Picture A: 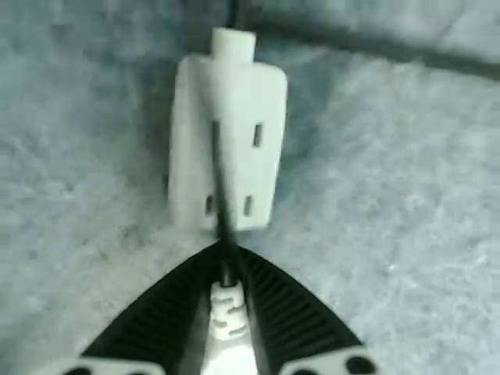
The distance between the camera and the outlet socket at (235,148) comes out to 97 mm.
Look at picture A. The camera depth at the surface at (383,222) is 136 mm.
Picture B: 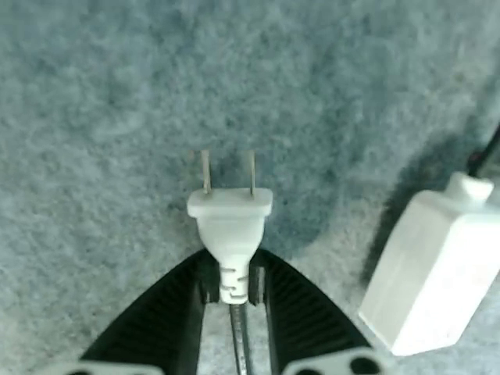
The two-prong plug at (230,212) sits 101 mm from the camera.
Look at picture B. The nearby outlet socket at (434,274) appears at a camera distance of 110 mm.
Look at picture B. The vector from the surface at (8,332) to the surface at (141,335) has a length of 70 mm.
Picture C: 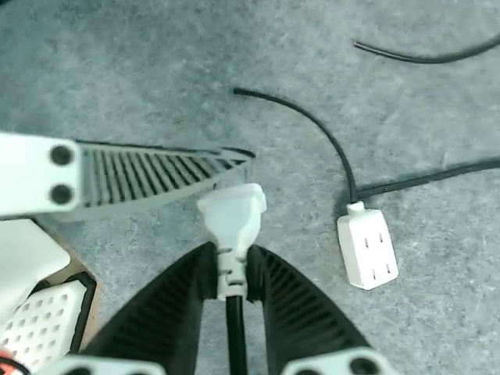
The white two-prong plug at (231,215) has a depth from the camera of 138 mm.
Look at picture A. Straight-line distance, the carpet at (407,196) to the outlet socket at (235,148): 75 mm.
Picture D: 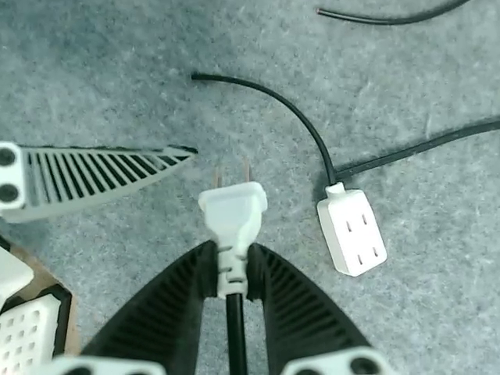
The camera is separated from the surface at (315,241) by 236 mm.
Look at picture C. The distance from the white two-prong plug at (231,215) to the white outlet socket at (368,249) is 125 mm.
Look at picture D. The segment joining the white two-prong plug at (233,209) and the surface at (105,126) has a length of 138 mm.
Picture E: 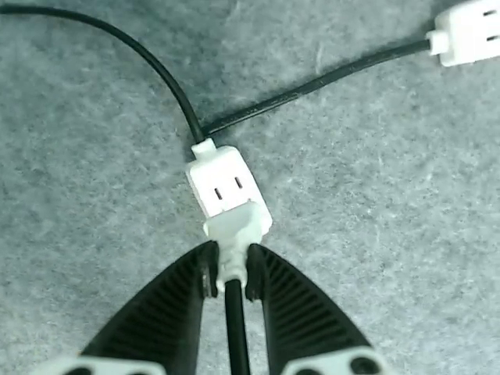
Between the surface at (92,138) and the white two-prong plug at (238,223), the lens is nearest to the white two-prong plug at (238,223).
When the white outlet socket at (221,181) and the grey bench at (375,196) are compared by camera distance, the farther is the grey bench.
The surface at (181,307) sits 96 mm from the camera.
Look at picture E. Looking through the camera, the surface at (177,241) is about 204 mm away.
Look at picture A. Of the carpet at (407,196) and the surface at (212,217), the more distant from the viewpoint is the carpet at (407,196).
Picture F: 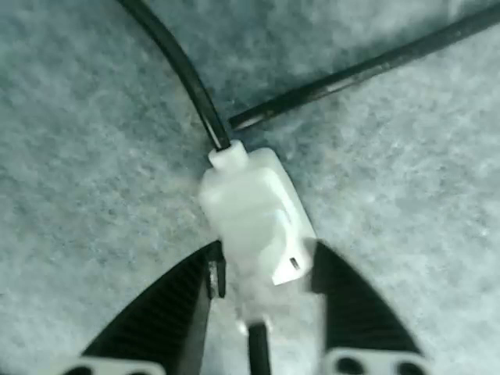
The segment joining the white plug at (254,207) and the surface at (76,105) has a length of 67 mm.
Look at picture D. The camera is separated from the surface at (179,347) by 84 mm.
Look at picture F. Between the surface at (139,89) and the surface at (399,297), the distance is 138 mm.
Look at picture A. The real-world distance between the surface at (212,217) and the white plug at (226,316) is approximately 34 mm.
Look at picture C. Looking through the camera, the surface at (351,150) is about 251 mm away.
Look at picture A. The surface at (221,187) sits 100 mm from the camera.
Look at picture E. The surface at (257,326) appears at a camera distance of 220 mm.
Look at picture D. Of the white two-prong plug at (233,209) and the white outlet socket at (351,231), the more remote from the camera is the white outlet socket.
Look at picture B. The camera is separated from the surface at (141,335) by 85 mm.
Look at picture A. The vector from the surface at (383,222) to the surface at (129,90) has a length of 101 mm.
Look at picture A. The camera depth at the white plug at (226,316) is 112 mm.
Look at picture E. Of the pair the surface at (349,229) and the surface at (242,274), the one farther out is the surface at (349,229).
